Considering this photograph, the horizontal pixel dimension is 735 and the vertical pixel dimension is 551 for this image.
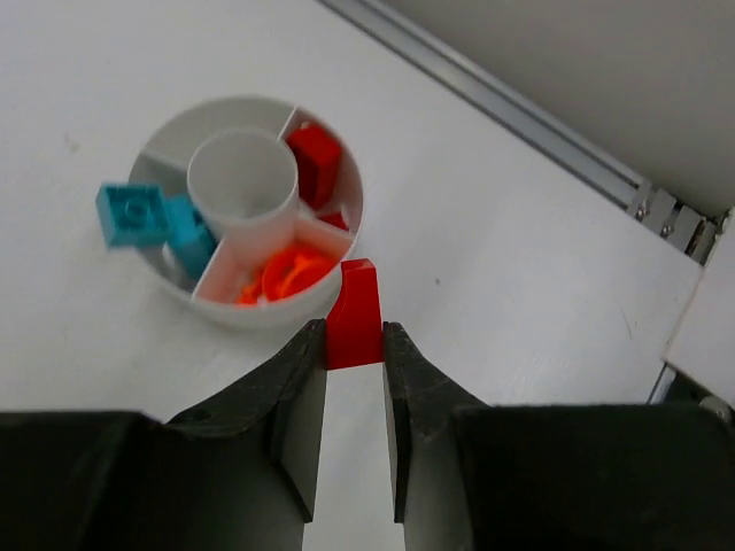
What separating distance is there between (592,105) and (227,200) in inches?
14.65

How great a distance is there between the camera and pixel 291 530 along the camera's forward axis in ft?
0.290

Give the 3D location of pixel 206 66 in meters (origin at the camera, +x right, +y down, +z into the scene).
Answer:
(-0.152, -0.200, 0.412)

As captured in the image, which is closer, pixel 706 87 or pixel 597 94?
pixel 706 87

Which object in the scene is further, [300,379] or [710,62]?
[710,62]

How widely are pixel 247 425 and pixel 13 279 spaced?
0.370 meters

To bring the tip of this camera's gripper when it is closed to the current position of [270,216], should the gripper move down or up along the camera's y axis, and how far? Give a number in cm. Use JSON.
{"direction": "up", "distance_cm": 5.3}

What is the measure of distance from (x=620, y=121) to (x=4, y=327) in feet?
1.852

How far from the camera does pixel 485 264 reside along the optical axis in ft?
1.286

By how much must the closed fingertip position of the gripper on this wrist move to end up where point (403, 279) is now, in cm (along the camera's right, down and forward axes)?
(3.3, -1.8, 22.8)

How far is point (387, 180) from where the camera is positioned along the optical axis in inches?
15.84

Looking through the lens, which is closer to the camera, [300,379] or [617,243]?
[300,379]

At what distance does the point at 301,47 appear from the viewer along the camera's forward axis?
0.432 m

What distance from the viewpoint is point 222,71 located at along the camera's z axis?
0.412 metres

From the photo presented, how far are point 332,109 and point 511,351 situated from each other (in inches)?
10.63

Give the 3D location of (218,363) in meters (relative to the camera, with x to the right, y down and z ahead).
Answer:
(-0.115, 0.061, 0.339)

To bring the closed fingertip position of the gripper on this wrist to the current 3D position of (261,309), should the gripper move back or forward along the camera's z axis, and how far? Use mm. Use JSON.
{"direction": "forward", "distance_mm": 110}

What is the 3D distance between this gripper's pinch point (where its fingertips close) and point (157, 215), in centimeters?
17.2

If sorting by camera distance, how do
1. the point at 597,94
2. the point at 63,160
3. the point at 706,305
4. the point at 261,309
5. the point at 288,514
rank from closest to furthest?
the point at 288,514, the point at 261,309, the point at 63,160, the point at 706,305, the point at 597,94

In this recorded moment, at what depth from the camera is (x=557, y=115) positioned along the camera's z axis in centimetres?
47.1

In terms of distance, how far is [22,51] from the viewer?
391mm

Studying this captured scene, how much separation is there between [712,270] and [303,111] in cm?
39.7

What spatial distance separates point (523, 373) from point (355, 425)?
5.66 inches

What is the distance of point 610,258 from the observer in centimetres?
41.1

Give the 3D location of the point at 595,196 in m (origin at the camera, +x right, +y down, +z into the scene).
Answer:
(0.215, -0.082, 0.428)

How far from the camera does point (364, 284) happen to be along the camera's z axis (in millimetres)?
150

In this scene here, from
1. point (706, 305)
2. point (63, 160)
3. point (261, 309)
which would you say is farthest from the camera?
point (706, 305)
